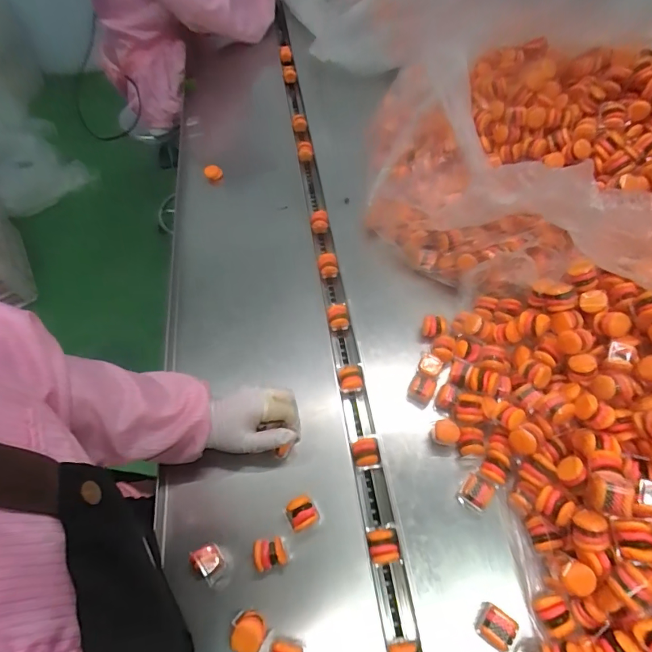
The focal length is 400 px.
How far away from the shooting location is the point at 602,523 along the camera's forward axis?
14.87 inches

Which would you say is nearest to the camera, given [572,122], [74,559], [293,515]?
[74,559]

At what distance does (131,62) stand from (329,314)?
958 millimetres

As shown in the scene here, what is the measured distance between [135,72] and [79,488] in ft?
3.873

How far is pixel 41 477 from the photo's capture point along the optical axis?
22.8 centimetres

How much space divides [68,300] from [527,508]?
2.318 m

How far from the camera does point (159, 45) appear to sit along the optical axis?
2.960 feet

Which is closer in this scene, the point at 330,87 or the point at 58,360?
the point at 58,360

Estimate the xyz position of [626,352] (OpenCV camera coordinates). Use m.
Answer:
(0.329, 0.030, 0.443)

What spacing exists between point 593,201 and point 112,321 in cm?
230.0

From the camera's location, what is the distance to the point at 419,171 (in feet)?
2.059

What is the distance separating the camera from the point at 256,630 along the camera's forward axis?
0.390 m

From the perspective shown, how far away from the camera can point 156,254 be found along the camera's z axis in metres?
1.889

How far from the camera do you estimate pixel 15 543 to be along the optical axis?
0.209 metres

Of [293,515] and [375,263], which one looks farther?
[375,263]

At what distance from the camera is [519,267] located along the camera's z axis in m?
0.541

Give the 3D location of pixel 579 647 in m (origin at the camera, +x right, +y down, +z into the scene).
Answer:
(0.229, 0.291, 0.366)

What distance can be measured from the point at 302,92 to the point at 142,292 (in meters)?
1.486

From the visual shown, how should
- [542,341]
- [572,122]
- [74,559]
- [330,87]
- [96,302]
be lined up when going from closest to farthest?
[74,559] < [542,341] < [572,122] < [330,87] < [96,302]

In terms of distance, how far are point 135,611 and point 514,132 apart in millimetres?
718

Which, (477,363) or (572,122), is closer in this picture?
(477,363)

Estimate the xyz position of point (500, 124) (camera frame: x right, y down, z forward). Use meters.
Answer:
(0.269, -0.312, 0.626)

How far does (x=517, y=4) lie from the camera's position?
23.76 inches
